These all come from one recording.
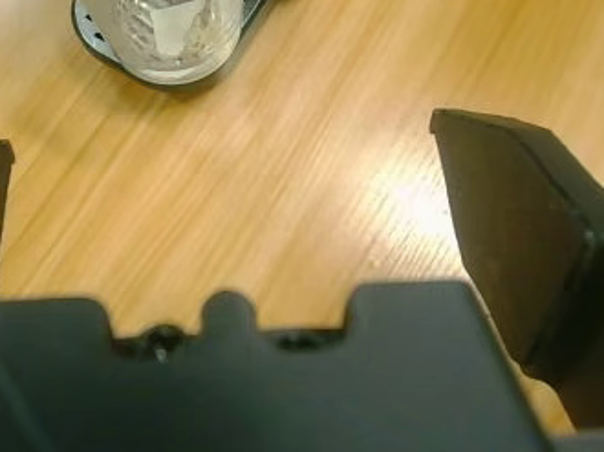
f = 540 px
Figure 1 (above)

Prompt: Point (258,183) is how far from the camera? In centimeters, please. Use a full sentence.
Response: Relative to the camera, point (258,183) sits at a depth of 26.2 centimeters.

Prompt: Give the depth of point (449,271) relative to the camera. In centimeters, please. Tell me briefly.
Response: The camera sees point (449,271) at a depth of 26.3 centimeters.

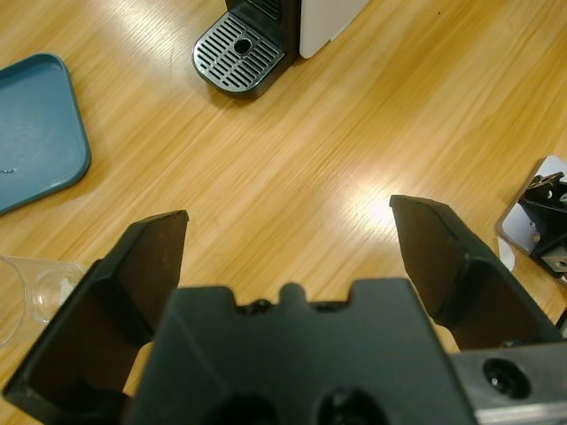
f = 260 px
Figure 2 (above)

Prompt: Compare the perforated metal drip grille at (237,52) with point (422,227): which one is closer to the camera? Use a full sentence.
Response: Of point (422,227) and the perforated metal drip grille at (237,52), the one nearer the lens is point (422,227).

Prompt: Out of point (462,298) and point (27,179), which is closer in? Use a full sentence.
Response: Comparing point (462,298) with point (27,179), the nearer to the camera is point (462,298).

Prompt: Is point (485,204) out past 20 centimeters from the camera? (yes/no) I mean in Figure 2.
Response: Yes

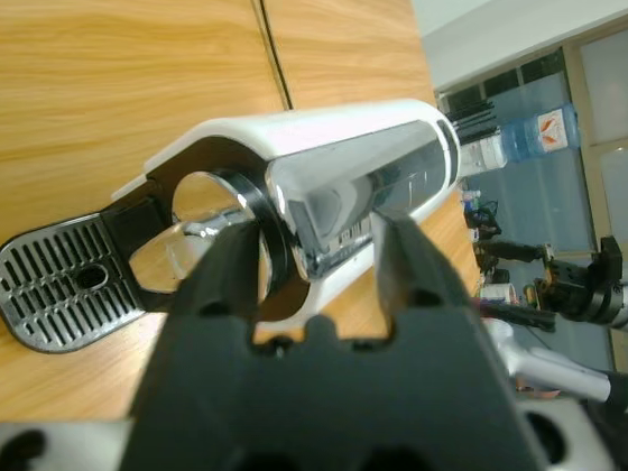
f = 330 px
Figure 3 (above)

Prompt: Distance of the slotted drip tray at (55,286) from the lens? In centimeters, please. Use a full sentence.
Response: The distance from the camera to the slotted drip tray at (55,286) is 21.7 centimeters.

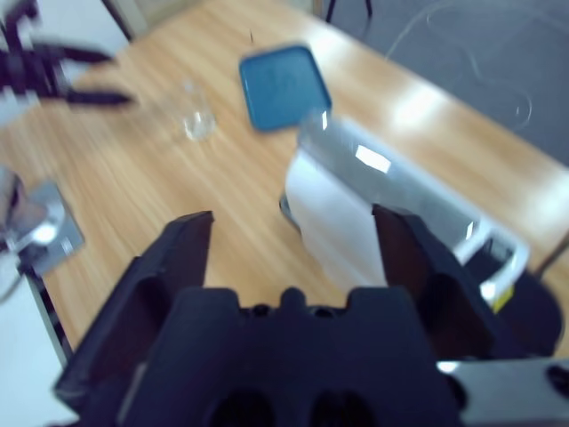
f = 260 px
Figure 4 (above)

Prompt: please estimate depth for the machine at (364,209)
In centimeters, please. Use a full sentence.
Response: From the look of it, the machine at (364,209) is 21.4 centimeters from the camera.

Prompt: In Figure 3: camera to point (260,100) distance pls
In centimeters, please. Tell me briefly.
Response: In camera coordinates, point (260,100) has a depth of 41.7 centimeters.

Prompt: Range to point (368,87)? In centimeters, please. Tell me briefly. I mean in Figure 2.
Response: The camera is separated from point (368,87) by 30.0 centimeters.

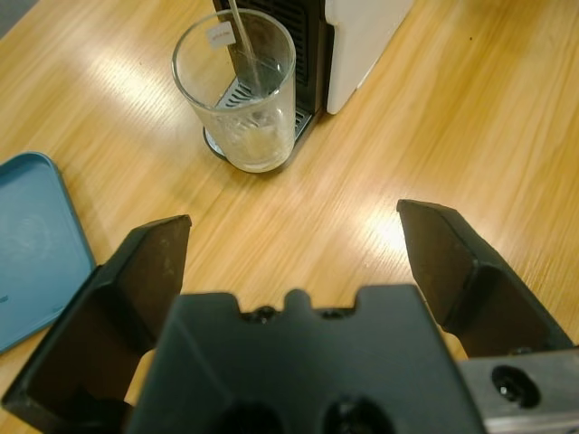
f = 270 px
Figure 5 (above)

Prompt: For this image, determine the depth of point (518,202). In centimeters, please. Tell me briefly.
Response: In camera coordinates, point (518,202) has a depth of 24.1 centimeters.

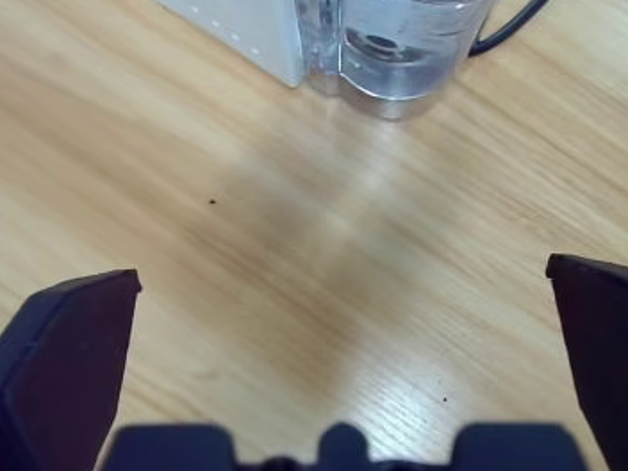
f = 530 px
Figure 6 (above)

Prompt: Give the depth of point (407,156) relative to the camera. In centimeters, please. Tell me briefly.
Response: From the lens, point (407,156) is about 28.7 centimeters away.

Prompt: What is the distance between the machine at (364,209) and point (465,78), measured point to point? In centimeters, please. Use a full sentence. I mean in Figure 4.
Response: The direct distance between the machine at (364,209) and point (465,78) works out to 178.0 centimeters.

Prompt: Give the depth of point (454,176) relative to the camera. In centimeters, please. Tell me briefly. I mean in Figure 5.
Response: Point (454,176) appears at a camera distance of 24.9 centimeters.

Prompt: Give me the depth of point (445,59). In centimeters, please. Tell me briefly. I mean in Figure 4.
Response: Measured from the camera, point (445,59) is 156.0 centimeters away.

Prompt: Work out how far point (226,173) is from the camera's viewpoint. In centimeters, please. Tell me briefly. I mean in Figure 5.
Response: The z-distance from the camera to point (226,173) is 25.8 centimeters.

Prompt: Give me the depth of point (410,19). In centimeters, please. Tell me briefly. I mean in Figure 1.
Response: Looking through the camera, point (410,19) is about 28.7 centimeters away.

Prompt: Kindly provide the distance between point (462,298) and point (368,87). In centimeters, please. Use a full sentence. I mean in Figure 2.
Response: The real-world distance between point (462,298) and point (368,87) is approximately 29.2 centimeters.

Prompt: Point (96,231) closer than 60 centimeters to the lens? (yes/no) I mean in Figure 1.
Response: Yes

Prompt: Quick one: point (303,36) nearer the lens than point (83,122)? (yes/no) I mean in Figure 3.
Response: No

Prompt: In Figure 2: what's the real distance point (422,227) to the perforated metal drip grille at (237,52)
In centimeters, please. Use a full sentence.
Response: Measured in 3D, the distance from point (422,227) to the perforated metal drip grille at (237,52) is 28.1 centimeters.

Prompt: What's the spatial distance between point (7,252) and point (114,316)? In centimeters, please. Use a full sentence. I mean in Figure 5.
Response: The segment joining point (7,252) and point (114,316) has a length of 28.0 centimeters.

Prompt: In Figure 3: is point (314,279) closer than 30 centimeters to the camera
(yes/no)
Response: Yes

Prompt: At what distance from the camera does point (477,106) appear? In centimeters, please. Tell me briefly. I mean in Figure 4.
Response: Measured from the camera, point (477,106) is 140.7 centimeters away.

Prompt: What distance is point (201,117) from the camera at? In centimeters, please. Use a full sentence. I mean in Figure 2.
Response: Seen from the camera, point (201,117) lies at a depth of 29.4 centimeters.

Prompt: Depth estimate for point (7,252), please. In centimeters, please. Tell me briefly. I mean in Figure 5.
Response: The scene depth at point (7,252) is 24.6 centimeters.

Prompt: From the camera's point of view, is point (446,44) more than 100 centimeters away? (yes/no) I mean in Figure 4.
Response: Yes

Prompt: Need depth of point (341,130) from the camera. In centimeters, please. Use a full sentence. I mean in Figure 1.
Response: From the look of it, point (341,130) is 27.1 centimeters from the camera.

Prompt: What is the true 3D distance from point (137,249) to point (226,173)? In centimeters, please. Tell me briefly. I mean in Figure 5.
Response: Straight-line distance, point (137,249) to point (226,173): 18.8 centimeters.

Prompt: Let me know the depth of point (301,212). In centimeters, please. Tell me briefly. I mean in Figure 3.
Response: The distance from the camera to point (301,212) is 12.2 centimeters.

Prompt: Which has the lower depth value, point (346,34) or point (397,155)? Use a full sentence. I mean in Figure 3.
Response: Looking at point (346,34) and point (397,155), what sits nearer the lens is point (397,155).

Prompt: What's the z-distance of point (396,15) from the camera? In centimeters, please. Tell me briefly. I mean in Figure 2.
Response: Point (396,15) sits 31.4 centimeters from the camera.

